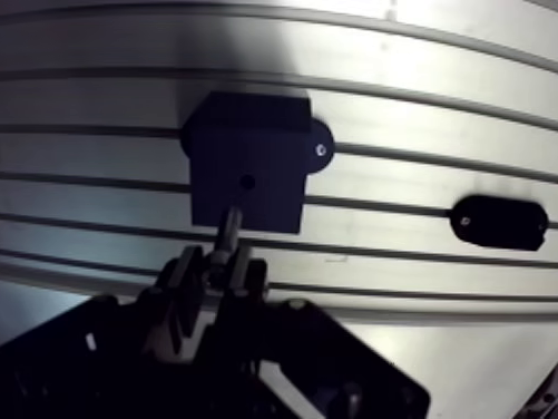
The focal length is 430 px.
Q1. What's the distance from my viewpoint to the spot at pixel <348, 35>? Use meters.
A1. approx. 0.281 m

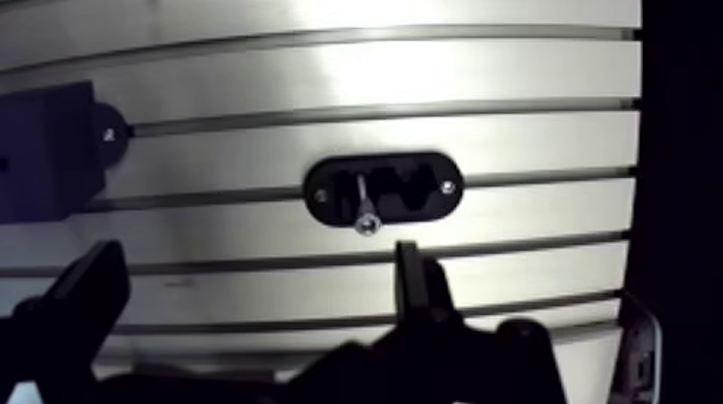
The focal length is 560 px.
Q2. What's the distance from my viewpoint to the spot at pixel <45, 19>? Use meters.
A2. approx. 0.318 m

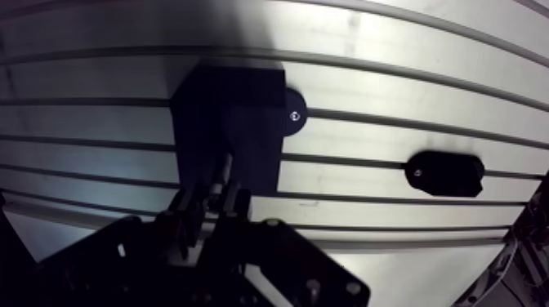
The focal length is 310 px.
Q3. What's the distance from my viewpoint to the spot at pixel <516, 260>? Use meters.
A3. approx. 1.470 m

